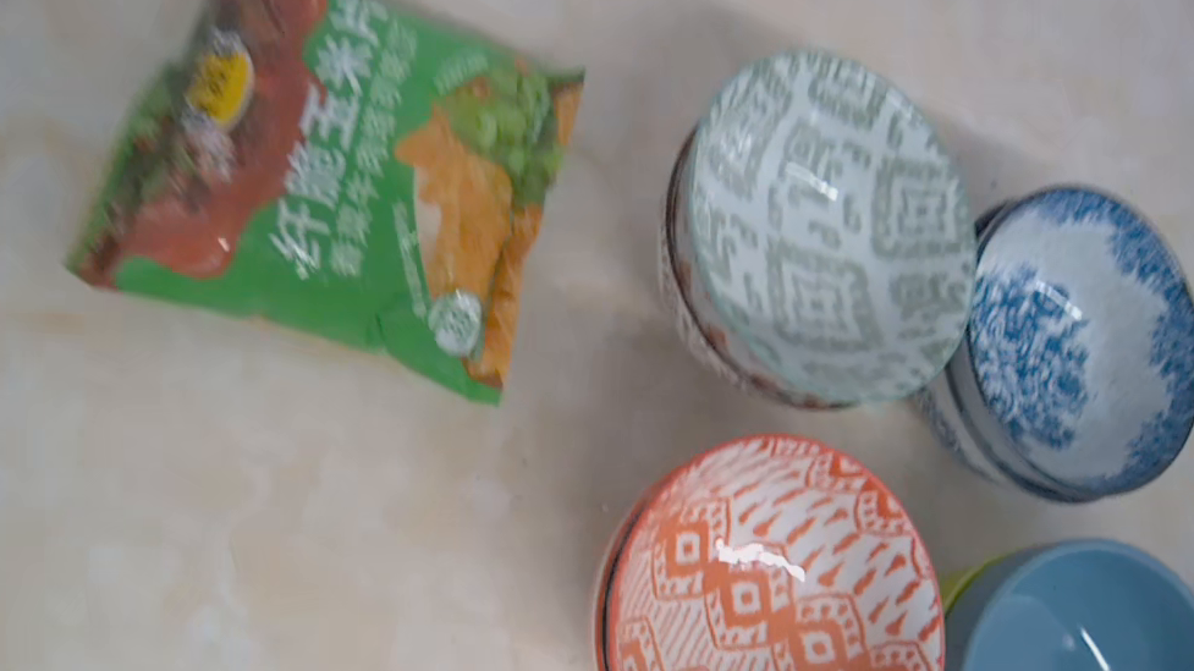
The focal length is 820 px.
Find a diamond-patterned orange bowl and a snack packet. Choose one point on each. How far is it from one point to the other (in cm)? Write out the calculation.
Diamond-patterned orange bowl: at (779, 621), depth ≈ 28.2 cm
Snack packet: at (339, 158), depth ≈ 26.1 cm
Gap in the image plane ≈ 20.4 cm
Depth gap = 28.2 - 26.1 = 2.1 cm
Distance = √(gap in the image plane² + depth gap²) = √(20.4² + 2.1²) = 20.5 cm
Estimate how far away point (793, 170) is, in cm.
31.7
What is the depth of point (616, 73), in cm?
34.5
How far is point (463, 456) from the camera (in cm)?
30.2
